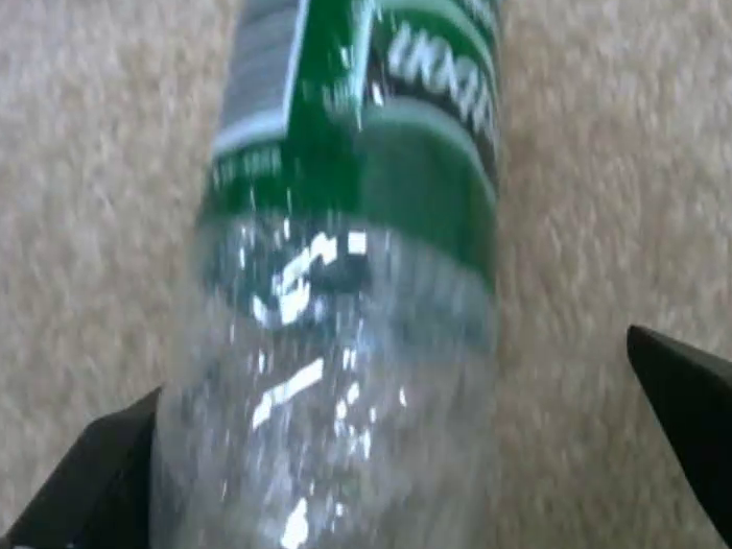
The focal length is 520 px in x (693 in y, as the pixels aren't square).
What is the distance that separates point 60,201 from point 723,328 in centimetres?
18.1

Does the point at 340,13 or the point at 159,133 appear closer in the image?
the point at 340,13

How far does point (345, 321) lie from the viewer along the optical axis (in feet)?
0.297

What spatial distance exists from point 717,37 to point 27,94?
215mm

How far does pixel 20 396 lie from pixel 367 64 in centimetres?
10.8

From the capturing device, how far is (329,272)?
0.301ft

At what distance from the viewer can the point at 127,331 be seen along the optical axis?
0.137 m

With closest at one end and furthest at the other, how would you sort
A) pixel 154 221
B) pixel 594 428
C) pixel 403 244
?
pixel 403 244
pixel 594 428
pixel 154 221

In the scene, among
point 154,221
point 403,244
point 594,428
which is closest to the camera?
point 403,244

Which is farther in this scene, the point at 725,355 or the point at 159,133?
the point at 159,133

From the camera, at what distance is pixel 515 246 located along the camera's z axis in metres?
0.137

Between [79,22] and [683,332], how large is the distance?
0.196 m

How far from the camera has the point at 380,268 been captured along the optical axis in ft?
0.303

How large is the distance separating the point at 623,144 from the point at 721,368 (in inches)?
2.52

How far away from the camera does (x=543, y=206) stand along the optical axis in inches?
5.52

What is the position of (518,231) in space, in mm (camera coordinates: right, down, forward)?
(41, -9, 138)

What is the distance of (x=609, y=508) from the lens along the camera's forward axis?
114 mm

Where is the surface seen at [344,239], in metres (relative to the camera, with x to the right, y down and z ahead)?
(-0.004, -0.005, 0.092)

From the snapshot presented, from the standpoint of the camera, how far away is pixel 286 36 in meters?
0.103

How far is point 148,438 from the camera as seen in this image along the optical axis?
9.8 cm

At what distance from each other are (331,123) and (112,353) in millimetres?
80

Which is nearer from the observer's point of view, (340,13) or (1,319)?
(340,13)

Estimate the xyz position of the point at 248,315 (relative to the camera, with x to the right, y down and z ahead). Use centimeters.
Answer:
(-2.0, 0.5, 9.0)
